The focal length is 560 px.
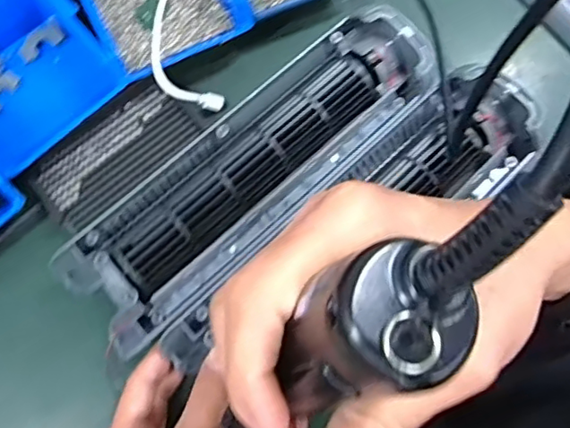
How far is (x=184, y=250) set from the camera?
1.288 feet

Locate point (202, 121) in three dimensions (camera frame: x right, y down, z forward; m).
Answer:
(-0.068, -0.076, 0.447)

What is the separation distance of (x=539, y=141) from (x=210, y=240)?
0.244 metres

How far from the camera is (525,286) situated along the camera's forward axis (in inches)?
8.24

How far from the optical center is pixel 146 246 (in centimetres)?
38.5

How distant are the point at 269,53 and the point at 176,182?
160 mm

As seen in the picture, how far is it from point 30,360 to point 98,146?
16.6 cm

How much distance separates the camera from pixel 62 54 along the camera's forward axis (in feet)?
1.514

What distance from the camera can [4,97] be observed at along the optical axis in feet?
1.502

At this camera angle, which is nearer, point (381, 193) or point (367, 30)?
point (381, 193)

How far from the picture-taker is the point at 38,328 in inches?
16.27

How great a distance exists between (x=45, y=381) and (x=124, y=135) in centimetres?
19.1

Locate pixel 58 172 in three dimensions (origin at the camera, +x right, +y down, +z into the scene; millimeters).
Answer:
(-180, -33, 436)

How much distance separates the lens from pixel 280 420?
0.184 metres

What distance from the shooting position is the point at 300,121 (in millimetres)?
411

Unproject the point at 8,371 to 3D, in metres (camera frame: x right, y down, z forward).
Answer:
(-0.201, 0.112, 0.414)

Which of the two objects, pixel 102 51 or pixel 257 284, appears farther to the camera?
pixel 102 51

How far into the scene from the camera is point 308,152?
41.7 centimetres

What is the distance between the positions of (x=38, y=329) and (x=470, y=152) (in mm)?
341

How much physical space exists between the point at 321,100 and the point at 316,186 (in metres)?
0.064
